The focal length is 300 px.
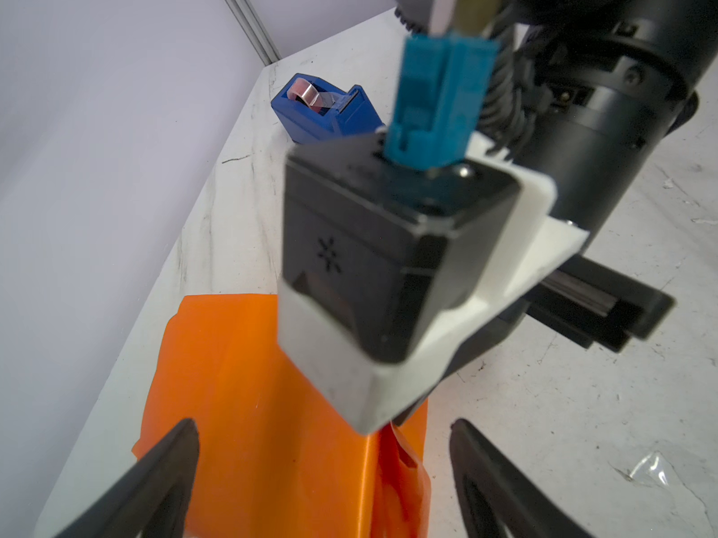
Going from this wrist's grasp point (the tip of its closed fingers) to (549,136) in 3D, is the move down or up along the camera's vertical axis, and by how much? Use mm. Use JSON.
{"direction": "up", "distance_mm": 92}

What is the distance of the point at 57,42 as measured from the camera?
352 millimetres

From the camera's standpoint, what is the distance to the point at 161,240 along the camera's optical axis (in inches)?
18.21

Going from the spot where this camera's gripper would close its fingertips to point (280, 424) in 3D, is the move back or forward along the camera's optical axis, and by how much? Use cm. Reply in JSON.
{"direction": "forward", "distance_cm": 7.5}

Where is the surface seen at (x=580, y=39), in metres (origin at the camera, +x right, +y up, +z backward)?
(0.069, 0.068, -0.103)

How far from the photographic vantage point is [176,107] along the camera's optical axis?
49.6 centimetres

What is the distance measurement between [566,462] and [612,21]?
195 millimetres

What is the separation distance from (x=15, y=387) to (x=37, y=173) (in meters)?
0.242

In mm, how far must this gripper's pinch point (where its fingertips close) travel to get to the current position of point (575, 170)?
114

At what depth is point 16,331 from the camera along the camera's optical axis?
1.027ft

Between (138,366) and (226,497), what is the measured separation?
0.984 ft

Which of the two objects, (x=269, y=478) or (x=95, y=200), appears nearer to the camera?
(x=269, y=478)

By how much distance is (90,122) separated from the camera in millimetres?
383

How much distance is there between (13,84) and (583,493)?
633mm

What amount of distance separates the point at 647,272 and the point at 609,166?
0.487 feet

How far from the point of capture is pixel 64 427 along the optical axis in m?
0.346

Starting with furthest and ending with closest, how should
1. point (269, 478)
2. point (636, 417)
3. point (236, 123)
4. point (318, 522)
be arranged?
point (236, 123) > point (636, 417) > point (269, 478) > point (318, 522)

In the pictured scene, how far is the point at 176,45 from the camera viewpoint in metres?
0.500

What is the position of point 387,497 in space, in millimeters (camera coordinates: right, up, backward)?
(13, -104, -149)

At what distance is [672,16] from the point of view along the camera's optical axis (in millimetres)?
96

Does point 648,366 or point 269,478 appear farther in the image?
point 648,366

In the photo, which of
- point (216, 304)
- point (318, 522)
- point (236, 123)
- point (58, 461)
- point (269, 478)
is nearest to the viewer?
point (318, 522)

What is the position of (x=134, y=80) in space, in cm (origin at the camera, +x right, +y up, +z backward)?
(-35.2, 27.7, -43.6)

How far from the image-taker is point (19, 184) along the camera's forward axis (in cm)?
31.8

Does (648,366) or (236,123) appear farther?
(236,123)

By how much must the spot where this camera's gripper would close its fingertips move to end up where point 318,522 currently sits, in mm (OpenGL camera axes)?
(-9, -59, -43)

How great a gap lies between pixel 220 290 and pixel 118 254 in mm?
182
